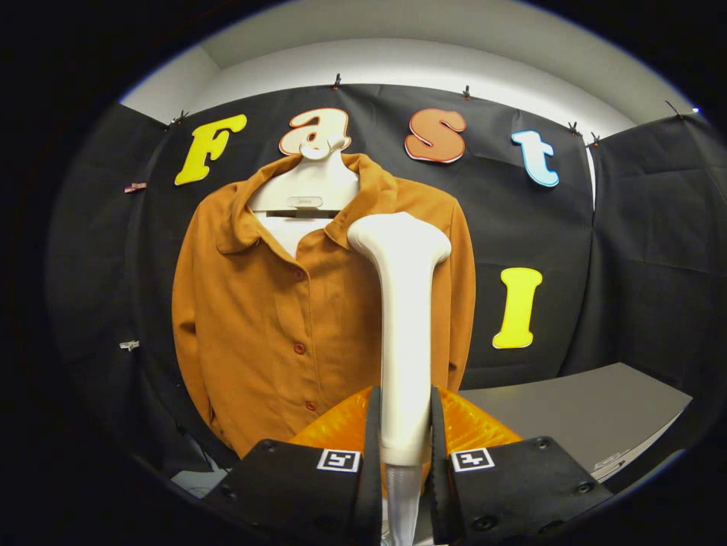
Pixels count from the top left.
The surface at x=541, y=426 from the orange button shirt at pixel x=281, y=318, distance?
41.5 cm.

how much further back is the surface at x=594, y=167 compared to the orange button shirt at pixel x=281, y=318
33.5 cm.

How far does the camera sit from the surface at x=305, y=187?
30.1 cm.

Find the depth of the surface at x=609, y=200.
55.5 cm.

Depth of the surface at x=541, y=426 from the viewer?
22.9 cm.

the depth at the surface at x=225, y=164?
66.8 cm.

